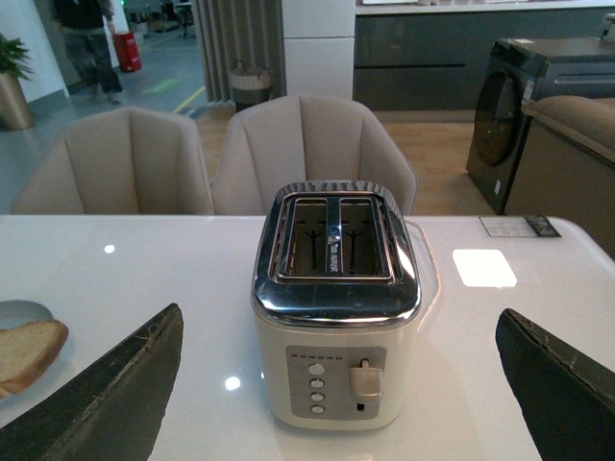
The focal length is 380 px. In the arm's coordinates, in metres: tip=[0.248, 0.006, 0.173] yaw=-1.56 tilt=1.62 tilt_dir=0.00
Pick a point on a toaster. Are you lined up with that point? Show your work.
Toaster: at (336, 287)
Going straight down, the gripper lands: below the image
Offset right in the image ≈ 0.014 m
Offset up in the image ≈ 0.191 m
Image right, in the arm's axes = (cos(yaw), sin(yaw)) = (cos(-1.56), sin(-1.56)) = (0.011, -1.000)
Image up, in the arm's axes = (-sin(yaw), cos(yaw)) = (1.000, 0.011)
Move = offset right × image right + offset up × image up = 0.014 × (0.011, -1.000) + 0.191 × (1.000, 0.011) = (0.191, -0.012) m
New position = tip + move = (0.248, 0.006) + (0.191, -0.012) = (0.439, -0.006) m
Length of the move = √(0.191² + (-0.012)²) = 0.191 m
Lined up (within 0.02 m)? 0.191 ≥ 0.02, so no
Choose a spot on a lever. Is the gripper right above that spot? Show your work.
Lever: at (366, 378)
Going straight down, the gripper lands: below the image
Offset right in the image ≈ 0.038 m
Offset up in the image ≈ 0.157 m
Image right, in the arm's axes = (cos(yaw), sin(yaw)) = (cos(-1.56), sin(-1.56)) = (0.011, -1.000)
Image up, in the arm's axes = (-sin(yaw), cos(yaw)) = (1.000, 0.011)
Move = offset right × image right + offset up × image up = 0.038 × (0.011, -1.000) + 0.157 × (1.000, 0.011) = (0.157, -0.036) m
New position = tip + move = (0.248, 0.006) + (0.157, -0.036) = (0.405, -0.030) m
Length of the move = √(0.157² + (-0.036)²) = 0.161 m
Lined up (within 0.02 m)? 0.161 ≥ 0.02, so no
